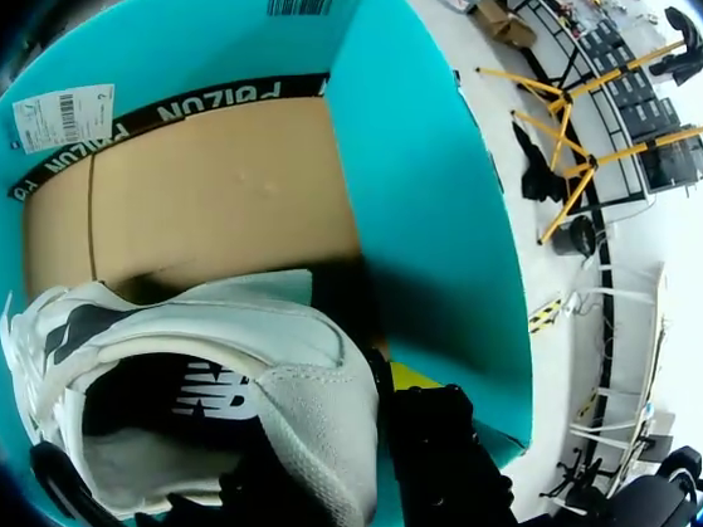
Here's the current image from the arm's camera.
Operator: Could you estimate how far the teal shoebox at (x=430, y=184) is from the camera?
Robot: 11.8 centimetres.
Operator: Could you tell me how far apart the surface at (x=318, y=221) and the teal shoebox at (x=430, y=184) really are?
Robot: 11.9 centimetres.
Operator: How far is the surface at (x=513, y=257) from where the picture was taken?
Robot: 8.3 centimetres.
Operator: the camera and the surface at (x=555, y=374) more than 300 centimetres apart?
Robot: No.
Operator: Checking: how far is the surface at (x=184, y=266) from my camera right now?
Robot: 18.7 centimetres.
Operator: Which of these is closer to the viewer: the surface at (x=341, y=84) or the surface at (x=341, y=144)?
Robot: The surface at (x=341, y=84).
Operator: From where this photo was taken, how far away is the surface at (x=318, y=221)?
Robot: 21.8 centimetres.
